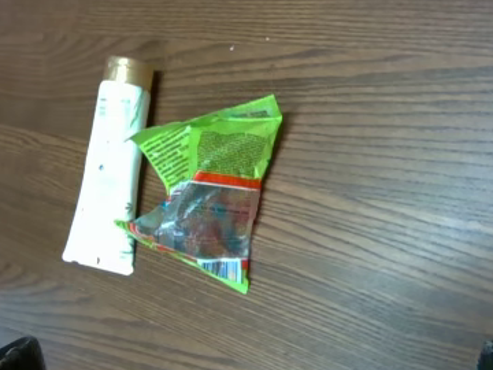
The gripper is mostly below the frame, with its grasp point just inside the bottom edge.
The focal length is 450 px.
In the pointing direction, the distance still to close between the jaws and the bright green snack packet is 0.278 metres.
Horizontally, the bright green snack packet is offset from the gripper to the left.
